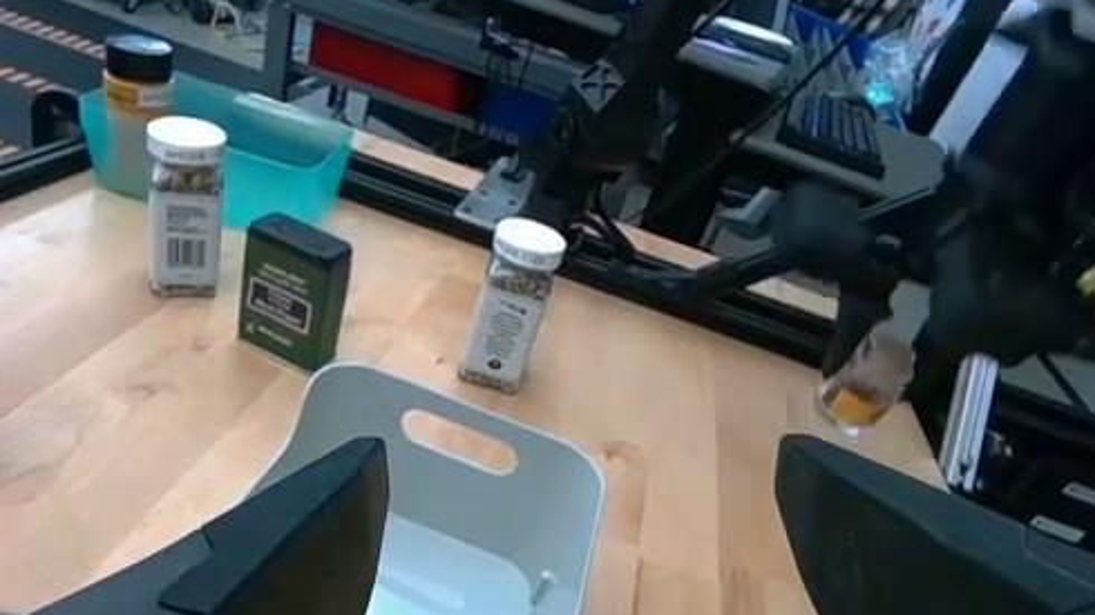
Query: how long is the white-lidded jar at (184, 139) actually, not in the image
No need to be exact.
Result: I make the white-lidded jar at (184, 139) about 111 millimeters.
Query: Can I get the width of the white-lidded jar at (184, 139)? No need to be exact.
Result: Somewhere near 41 millimeters.
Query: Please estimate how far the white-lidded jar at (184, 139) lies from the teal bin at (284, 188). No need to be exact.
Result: Looks like 124 millimeters.
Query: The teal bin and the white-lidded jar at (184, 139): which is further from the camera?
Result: The more distant is the teal bin.
